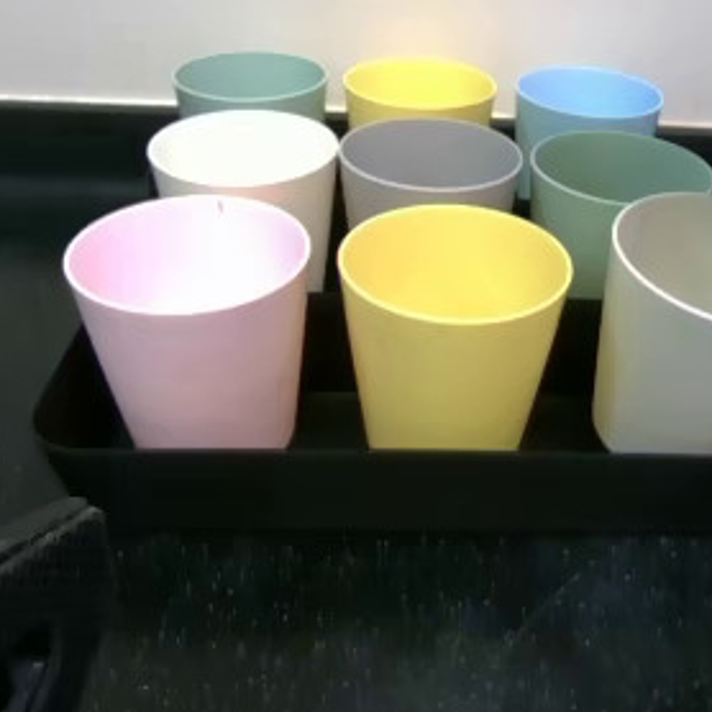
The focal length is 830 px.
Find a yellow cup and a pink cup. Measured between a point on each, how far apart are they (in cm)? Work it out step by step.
Yellow cup: pixel (454, 267), depth ≈ 29.7 cm
Pink cup: pixel (185, 267), depth ≈ 28.8 cm
Difference in the image plane ≈ 9.3 cm
Depth difference = 29.7 - 28.8 = 0.9 cm
Total distance = √(difference in the image plane² + depth difference²) = √(9.3² + 0.9²) = 9.3 cm
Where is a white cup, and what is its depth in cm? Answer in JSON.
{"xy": [710, 347], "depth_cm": 24.4}
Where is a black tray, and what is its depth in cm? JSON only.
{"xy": [549, 487], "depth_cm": 27.2}
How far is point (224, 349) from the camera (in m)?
0.246
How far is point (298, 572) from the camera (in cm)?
27.0
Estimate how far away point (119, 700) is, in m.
0.229
